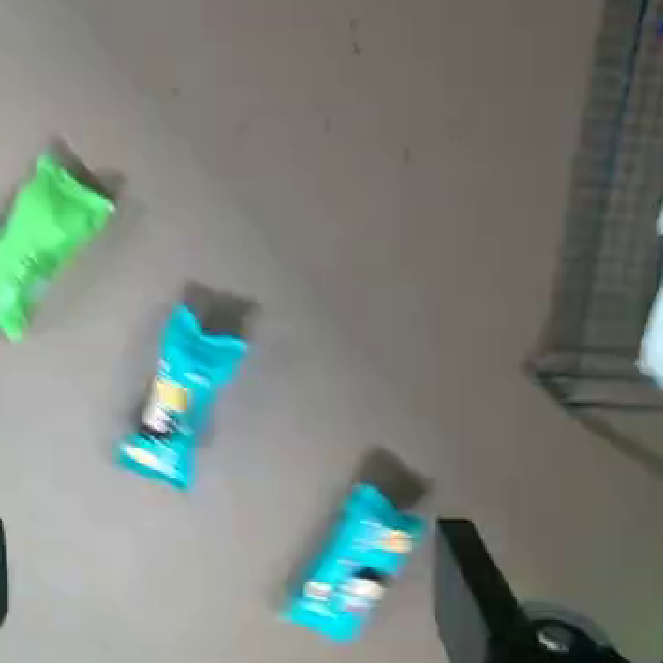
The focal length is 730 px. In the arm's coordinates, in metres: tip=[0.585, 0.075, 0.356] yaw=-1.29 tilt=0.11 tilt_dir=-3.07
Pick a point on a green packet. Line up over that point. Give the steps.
Green packet: pixel (57, 216)
Spot straight below the gripper: (266, 235)
Error right in the image ≈ -0.137 m
Error up in the image ≈ 0.017 m
Image right, in the arm's axes = (cos(yaw), sin(yaw)) = (cos(-1.29), sin(-1.29)) = (0.277, -0.961)
Image up, in the arm's axes = (-sin(yaw), cos(yaw)) = (0.961, 0.277)
Move = error right * image right + error up * image up = -0.137 * (0.277, -0.961) + 0.017 * (0.961, 0.277) = (-0.022, 0.136) m
Target = tip + move = (0.585, 0.075) + (-0.022, 0.136) = (0.563, 0.211) m
Length of the move = sqrt((-0.022)^2 + 0.136^2) = 0.138 m
Lined up already (within 0.02 m)? 0.138 >= 0.02, so no
